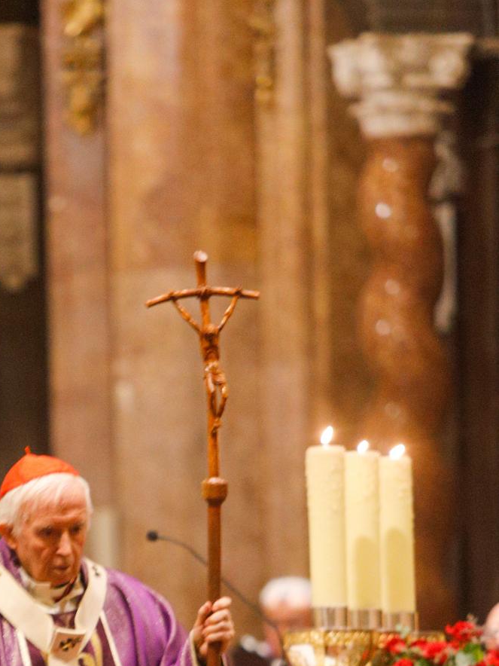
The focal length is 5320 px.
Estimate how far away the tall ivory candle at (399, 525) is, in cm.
1196.9
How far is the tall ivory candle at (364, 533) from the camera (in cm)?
1188.3
